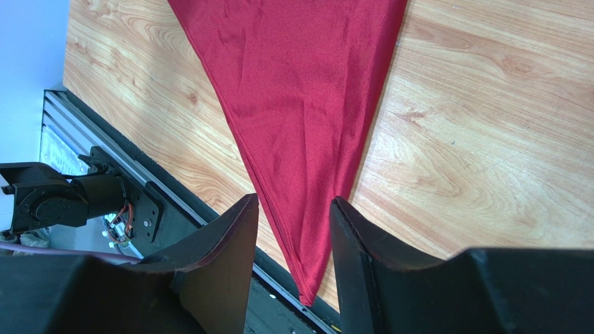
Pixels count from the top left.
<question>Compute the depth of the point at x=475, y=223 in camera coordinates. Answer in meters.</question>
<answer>Approx. 0.23m.</answer>
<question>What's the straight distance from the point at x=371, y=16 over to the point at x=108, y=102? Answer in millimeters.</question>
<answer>Approx. 436mm.</answer>
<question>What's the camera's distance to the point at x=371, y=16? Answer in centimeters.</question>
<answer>Approx. 25cm.</answer>
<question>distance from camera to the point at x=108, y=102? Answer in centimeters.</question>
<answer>Approx. 48cm.</answer>
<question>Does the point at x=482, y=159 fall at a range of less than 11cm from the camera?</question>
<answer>Nope.</answer>
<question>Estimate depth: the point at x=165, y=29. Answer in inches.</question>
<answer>Approx. 15in.</answer>
